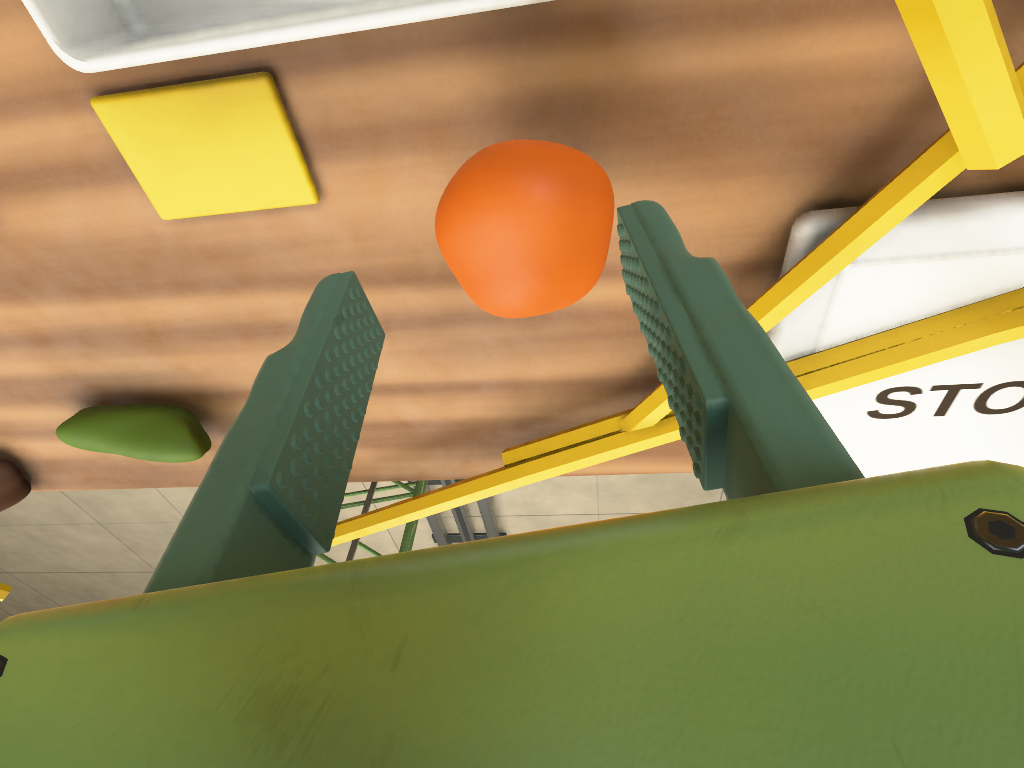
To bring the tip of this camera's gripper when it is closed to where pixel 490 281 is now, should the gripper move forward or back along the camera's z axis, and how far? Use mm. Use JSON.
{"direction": "forward", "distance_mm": 51}

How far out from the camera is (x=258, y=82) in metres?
0.235

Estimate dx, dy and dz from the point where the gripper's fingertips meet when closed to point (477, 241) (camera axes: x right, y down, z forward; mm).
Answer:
(-7, -18, 43)

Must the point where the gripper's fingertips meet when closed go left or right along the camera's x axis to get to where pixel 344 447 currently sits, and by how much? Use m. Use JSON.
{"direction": "left", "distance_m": 0.030}

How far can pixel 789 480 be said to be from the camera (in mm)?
61

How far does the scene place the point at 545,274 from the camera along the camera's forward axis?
18.8 centimetres

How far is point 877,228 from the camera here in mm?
230

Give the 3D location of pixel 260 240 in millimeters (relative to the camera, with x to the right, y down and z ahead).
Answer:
(-145, -83, 297)

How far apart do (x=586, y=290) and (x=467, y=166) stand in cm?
6.5

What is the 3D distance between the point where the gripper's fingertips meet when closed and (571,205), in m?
0.053

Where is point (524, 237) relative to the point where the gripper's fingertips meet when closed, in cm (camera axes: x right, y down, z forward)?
(1.0, -1.8, 3.7)

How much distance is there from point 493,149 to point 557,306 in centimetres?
6.3

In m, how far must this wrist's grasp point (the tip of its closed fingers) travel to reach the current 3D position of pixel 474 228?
0.047

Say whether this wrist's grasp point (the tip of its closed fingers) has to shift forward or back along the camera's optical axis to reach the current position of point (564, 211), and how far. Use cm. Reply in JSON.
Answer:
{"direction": "forward", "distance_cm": 3.5}

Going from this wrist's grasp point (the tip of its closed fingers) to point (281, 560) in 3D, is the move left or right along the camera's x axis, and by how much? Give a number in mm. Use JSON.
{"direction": "left", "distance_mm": 33}

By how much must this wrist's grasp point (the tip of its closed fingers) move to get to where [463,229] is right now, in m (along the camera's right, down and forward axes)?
(-0.012, -0.023, 0.044)

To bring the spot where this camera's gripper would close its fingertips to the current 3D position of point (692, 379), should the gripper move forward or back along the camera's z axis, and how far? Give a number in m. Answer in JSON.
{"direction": "back", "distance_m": 0.063}

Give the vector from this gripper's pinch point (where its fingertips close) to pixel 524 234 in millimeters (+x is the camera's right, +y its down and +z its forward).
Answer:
(10, -19, 36)

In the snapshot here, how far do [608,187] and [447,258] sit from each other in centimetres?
6.7

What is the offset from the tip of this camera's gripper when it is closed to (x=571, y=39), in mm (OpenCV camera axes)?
(31, -115, 79)
